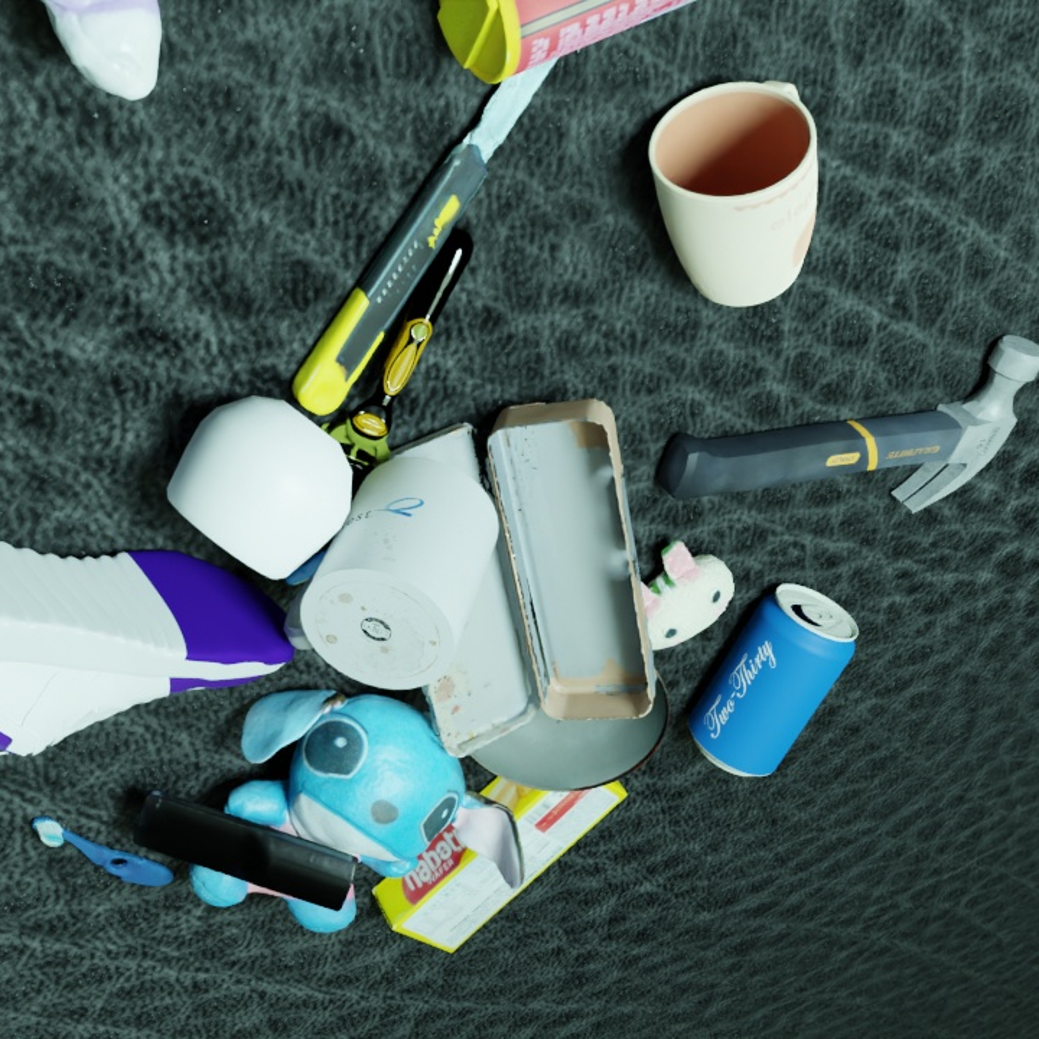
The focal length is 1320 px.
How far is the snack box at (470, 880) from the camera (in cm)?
105.3
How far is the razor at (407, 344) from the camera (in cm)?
71.9
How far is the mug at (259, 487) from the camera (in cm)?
70.2
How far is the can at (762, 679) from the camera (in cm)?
105.0
